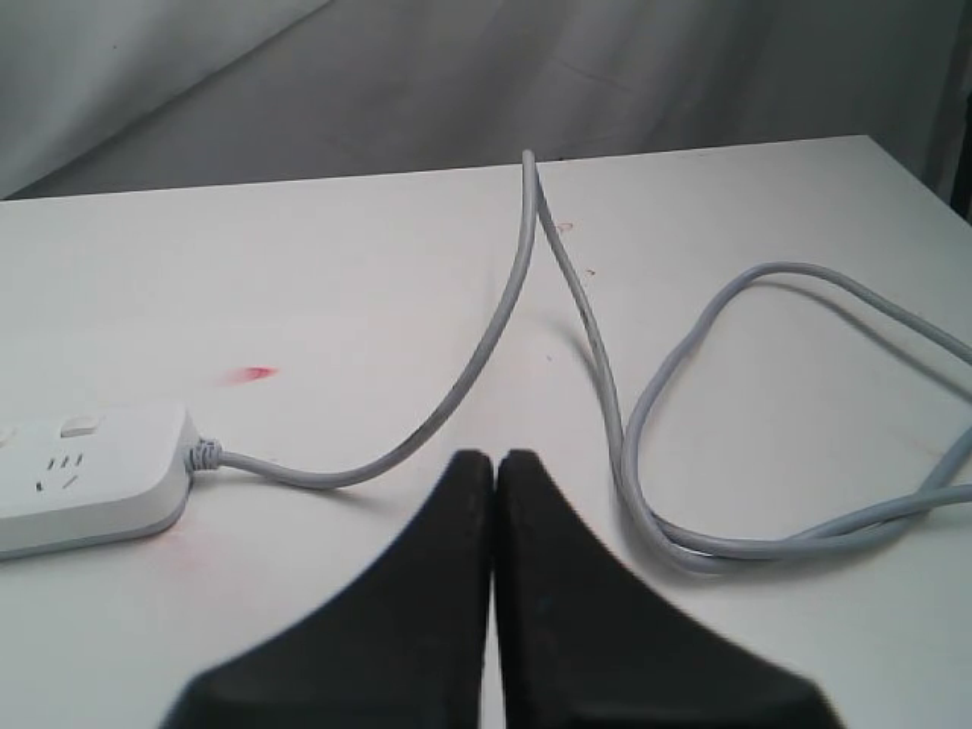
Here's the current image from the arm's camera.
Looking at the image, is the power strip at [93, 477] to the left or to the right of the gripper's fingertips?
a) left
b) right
a) left
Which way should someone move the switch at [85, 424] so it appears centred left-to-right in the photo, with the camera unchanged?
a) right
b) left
a) right
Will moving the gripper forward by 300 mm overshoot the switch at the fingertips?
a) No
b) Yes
b) Yes
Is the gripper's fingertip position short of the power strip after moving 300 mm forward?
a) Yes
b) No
b) No
